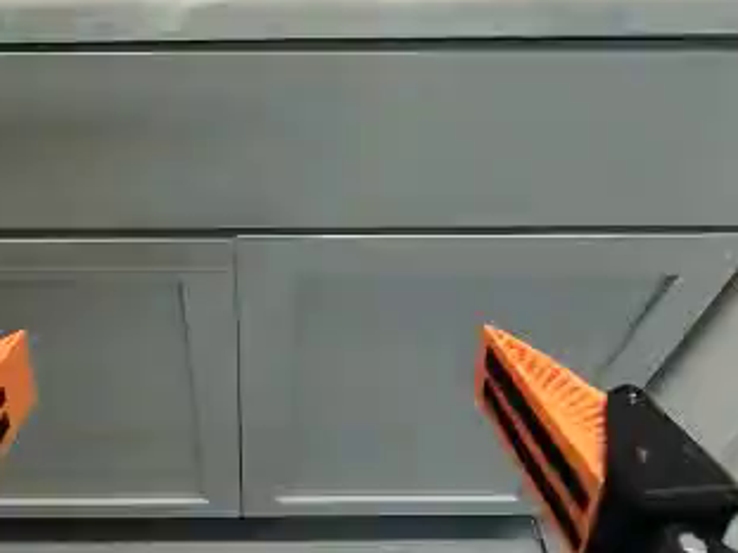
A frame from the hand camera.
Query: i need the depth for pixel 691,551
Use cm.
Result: Around 12.3 centimetres.
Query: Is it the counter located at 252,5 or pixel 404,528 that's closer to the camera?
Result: The counter located at 252,5.
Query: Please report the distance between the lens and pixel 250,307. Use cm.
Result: Around 53.7 centimetres.
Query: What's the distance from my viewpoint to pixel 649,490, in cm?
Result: Around 12.5 centimetres.
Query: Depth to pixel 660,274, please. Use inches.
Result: Around 22.9 inches.
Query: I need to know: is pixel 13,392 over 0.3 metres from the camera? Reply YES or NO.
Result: NO.
